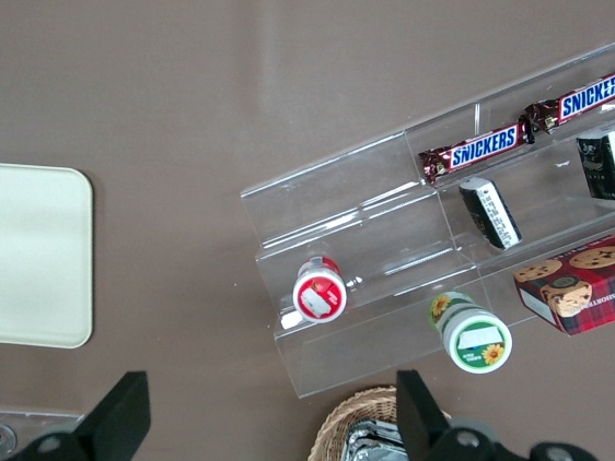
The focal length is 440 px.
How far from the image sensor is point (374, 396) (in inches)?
23.26

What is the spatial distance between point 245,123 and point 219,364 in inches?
13.30

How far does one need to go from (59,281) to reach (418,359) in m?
0.51

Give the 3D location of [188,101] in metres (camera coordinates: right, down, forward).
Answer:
(-0.155, -0.170, 0.566)

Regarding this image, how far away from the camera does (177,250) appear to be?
0.60 m

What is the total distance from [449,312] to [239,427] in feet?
1.31

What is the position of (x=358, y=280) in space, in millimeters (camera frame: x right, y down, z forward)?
(69, 68, 591)

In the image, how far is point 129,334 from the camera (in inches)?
24.30

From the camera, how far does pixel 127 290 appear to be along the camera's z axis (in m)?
0.61

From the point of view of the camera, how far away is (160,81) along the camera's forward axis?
0.56 meters

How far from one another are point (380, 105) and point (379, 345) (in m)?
0.30

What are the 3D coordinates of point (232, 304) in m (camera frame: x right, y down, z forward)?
(-0.105, 0.103, 0.606)

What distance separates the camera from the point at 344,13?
0.54 m

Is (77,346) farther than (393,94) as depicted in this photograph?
Yes

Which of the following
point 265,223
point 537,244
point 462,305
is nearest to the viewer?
point 462,305

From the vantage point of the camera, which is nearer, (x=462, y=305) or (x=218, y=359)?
(x=462, y=305)

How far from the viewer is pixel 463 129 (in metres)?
0.56

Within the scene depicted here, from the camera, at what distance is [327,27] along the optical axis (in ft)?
1.79

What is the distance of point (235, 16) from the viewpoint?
1.796 feet

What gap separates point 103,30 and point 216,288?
0.37 m

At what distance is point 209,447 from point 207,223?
0.33m

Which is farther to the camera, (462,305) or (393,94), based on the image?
(393,94)

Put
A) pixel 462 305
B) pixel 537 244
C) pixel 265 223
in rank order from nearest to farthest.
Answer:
1. pixel 462 305
2. pixel 537 244
3. pixel 265 223
